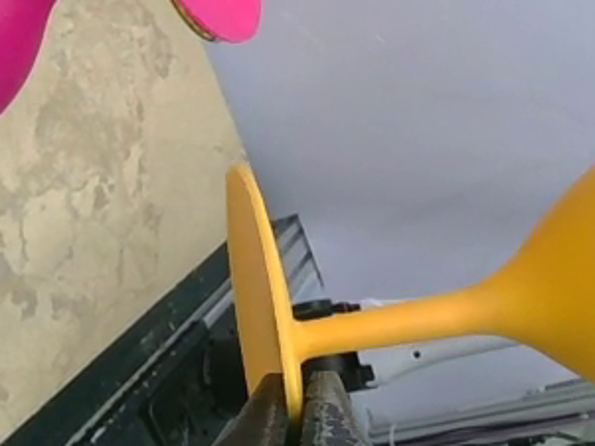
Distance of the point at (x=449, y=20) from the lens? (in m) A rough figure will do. Approx. 0.78 m.
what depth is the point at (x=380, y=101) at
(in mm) Approx. 829 mm.
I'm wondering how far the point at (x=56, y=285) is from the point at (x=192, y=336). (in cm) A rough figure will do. Approx. 15 cm.
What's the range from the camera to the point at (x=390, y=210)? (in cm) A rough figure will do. Approx. 87 cm.
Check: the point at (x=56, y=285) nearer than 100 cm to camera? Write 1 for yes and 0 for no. 1
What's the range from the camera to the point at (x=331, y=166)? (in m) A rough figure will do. Approx. 0.87 m.
